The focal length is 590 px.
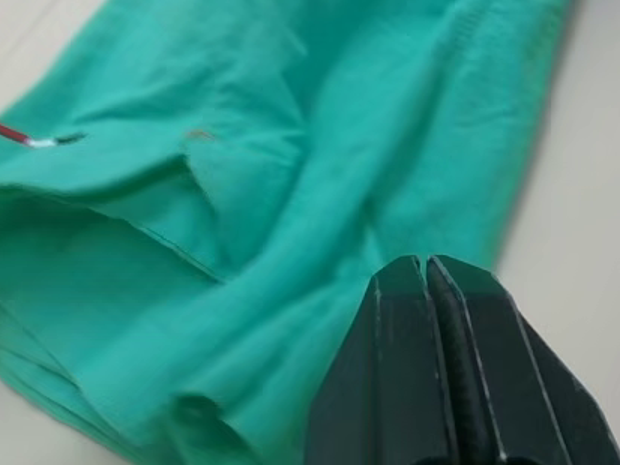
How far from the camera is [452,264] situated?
0.085 metres

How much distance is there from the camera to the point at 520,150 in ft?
0.551

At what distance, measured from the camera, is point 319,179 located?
0.175 meters

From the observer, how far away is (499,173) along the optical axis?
0.163m

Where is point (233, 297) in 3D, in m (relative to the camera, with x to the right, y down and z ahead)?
(-0.019, 0.016, 0.148)

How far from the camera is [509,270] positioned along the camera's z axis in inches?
6.46

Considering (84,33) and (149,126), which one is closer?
(149,126)

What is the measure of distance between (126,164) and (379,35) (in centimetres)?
9.8

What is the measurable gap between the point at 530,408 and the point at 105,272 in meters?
0.145

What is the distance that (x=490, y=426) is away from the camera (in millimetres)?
59

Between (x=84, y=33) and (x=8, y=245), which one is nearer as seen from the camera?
(x=8, y=245)

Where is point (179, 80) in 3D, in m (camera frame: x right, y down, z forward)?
(-0.044, -0.052, 0.206)

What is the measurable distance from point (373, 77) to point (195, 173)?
0.230ft

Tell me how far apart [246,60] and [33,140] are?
0.241 ft

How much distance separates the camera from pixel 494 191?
161 mm

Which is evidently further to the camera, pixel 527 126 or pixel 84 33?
pixel 84 33

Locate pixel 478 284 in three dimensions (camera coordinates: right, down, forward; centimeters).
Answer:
(2.2, 0.7, 7.6)

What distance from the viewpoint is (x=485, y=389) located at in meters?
0.062

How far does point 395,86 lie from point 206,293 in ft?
0.291

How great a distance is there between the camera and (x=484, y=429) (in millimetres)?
60

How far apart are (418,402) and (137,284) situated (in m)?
0.129
